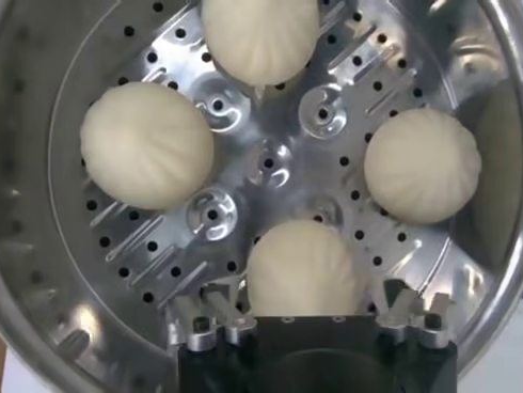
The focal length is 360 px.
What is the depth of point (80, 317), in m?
0.199
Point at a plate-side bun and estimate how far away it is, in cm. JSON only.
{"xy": [302, 272], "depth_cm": 21.3}
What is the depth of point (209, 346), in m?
0.140
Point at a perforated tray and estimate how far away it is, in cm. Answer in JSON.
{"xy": [266, 166], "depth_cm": 23.5}
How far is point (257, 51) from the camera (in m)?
0.201
